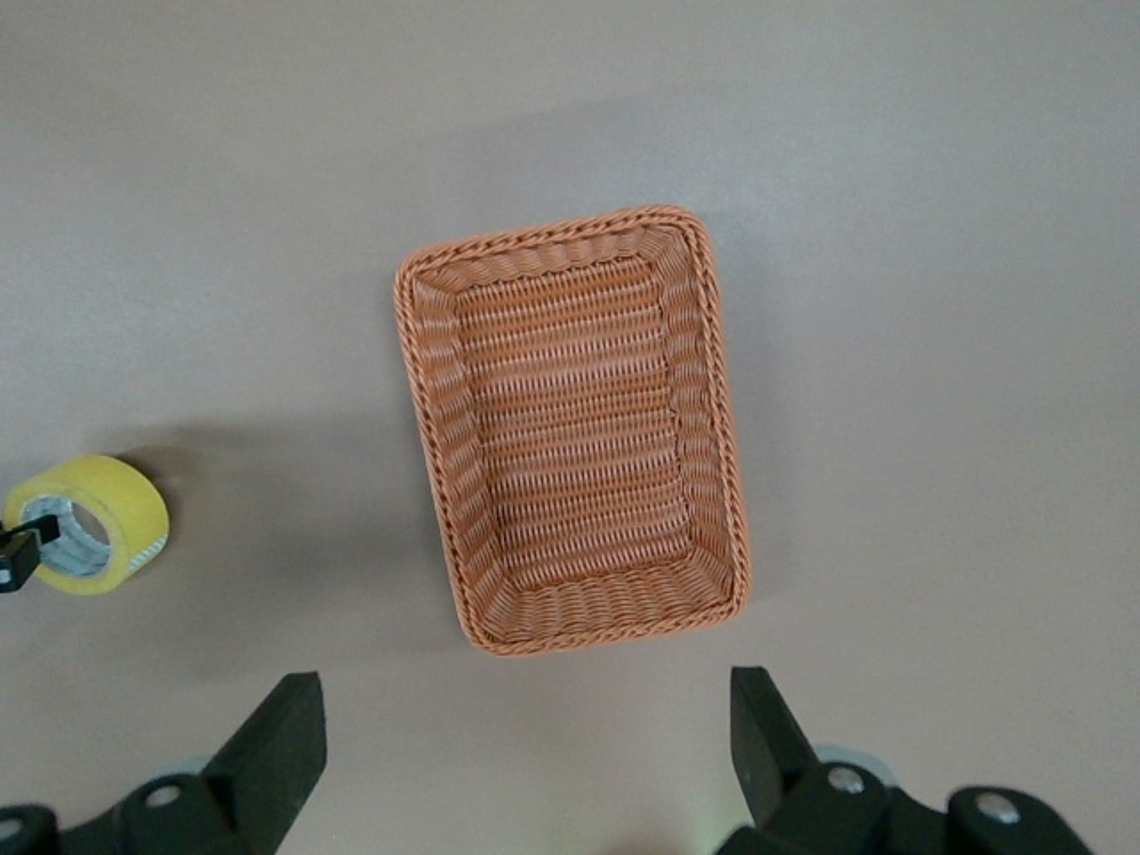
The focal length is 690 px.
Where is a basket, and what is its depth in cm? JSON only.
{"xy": [570, 430], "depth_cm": 60.2}
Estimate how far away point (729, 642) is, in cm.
63.9
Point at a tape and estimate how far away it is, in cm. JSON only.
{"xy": [89, 521], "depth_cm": 57.6}
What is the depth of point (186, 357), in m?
0.60
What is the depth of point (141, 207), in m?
0.58
